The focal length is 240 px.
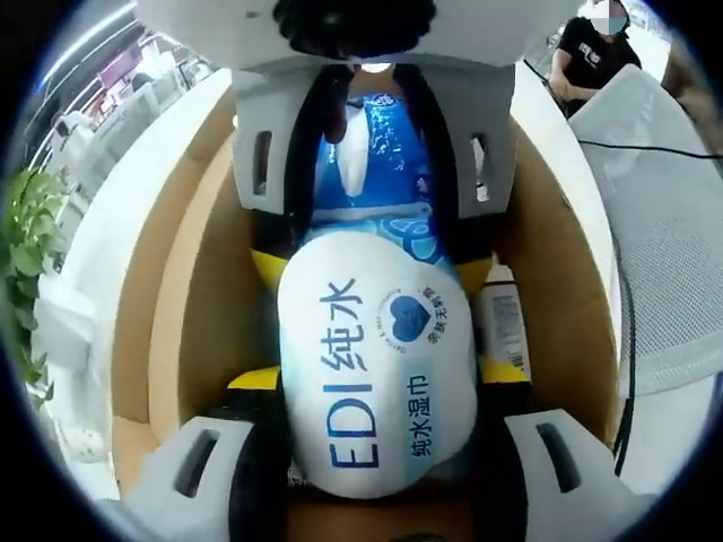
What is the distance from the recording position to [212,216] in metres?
0.08

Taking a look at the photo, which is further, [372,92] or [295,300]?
[372,92]

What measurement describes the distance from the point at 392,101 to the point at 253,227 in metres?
0.14

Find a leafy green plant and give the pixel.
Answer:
(28, 243)

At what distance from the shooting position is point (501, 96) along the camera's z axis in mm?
55

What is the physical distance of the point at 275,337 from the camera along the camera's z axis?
119 mm

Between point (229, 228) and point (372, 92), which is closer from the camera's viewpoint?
point (229, 228)

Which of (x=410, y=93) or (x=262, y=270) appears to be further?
(x=262, y=270)

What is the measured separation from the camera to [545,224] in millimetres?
97

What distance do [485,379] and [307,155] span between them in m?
0.11

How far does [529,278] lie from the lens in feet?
0.37

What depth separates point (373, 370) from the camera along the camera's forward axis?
0.256ft

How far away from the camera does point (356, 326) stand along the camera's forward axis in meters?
0.08

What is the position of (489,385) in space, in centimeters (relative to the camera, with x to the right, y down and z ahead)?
(4.5, 4.8, 7.5)

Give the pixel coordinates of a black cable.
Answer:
(632, 343)

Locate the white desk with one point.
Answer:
(96, 243)

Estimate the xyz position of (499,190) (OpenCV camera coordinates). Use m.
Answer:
(0.048, -0.027, 0.078)

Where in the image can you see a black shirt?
(593,54)

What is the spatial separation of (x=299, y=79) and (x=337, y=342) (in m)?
0.09

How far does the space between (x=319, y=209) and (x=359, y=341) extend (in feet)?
0.25

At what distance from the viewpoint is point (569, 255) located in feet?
0.26
